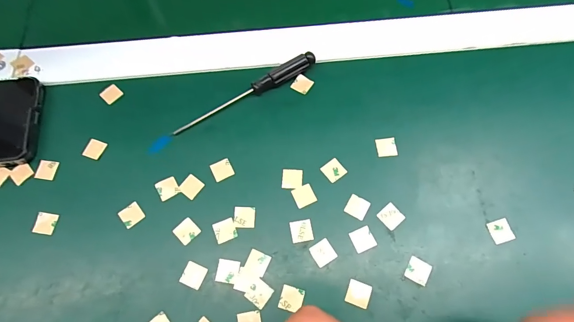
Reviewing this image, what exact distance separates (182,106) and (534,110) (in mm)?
295

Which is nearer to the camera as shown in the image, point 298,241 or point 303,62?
point 298,241

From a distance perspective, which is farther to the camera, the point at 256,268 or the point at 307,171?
the point at 307,171

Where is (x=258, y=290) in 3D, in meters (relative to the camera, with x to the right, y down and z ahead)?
(-0.020, 0.090, 0.236)

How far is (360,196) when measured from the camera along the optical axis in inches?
10.17

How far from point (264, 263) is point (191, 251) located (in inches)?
2.14

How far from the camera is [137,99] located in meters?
0.30

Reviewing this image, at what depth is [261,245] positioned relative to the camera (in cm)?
24.7

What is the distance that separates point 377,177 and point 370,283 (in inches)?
3.07

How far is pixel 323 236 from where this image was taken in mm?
249

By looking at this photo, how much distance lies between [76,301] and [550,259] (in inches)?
13.04

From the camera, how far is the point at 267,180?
26.6 cm

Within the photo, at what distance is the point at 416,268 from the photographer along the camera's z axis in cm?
23.8

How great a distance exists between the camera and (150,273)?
244 millimetres

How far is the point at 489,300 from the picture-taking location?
0.753 ft

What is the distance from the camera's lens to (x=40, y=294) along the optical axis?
0.24m

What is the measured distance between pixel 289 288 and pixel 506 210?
16.9cm

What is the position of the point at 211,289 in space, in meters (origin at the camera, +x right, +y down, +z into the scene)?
(-0.053, 0.090, 0.238)

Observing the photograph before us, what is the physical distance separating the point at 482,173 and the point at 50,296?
0.33 metres

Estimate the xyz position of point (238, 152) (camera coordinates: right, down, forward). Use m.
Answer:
(-0.039, -0.007, 0.276)

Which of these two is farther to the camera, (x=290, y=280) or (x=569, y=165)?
(x=569, y=165)
